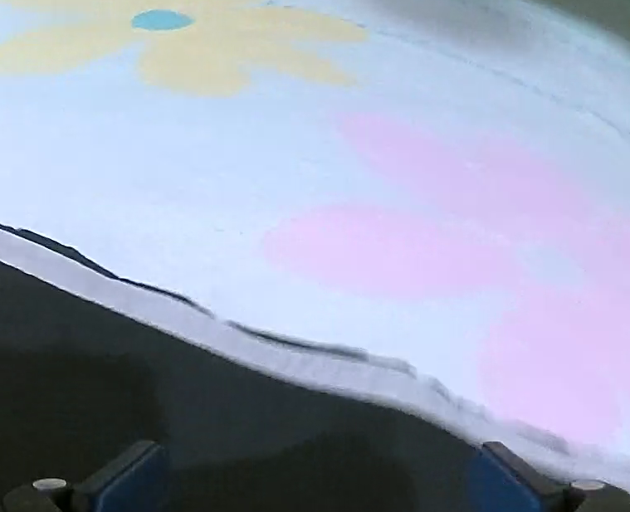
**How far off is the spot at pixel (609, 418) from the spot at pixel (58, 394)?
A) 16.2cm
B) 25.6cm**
B)

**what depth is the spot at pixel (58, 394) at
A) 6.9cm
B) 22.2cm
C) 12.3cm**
B)

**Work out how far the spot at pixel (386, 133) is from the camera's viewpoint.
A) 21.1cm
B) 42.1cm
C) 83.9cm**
B)

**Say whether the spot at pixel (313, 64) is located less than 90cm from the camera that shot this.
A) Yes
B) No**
A)

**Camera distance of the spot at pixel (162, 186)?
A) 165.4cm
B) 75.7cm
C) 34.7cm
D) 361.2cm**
C)

